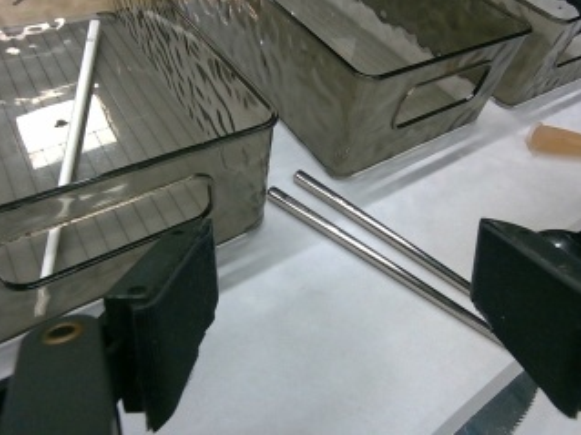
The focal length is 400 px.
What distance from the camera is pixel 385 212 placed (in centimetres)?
24.2

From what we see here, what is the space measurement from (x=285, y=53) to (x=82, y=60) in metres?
0.155

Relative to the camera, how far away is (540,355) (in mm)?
75

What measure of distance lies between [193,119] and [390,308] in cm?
17.5

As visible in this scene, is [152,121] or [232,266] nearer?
[232,266]

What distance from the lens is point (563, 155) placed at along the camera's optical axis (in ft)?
0.965

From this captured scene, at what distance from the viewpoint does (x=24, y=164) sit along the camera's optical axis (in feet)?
0.773

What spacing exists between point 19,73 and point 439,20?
313 mm

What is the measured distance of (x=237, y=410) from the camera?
167mm

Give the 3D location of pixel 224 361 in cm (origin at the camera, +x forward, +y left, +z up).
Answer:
(17.9, 2.9, -6.5)

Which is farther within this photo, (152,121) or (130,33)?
(130,33)

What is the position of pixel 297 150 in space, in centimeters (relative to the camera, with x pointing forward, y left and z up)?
(26.8, -0.5, 4.6)

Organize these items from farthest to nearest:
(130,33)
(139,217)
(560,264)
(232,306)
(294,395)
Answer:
(130,33), (139,217), (232,306), (294,395), (560,264)

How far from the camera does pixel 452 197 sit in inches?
10.06

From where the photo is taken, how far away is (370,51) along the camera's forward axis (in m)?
0.354

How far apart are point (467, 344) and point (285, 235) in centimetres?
11.1

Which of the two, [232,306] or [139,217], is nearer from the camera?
[232,306]

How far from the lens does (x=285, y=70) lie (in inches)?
9.85

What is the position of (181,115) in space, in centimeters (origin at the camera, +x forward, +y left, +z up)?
(27.3, 7.4, 6.9)

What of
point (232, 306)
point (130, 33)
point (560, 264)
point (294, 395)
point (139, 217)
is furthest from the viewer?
point (130, 33)

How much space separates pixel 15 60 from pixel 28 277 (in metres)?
0.188

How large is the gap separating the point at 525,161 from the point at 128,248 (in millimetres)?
276

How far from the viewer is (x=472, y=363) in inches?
7.40
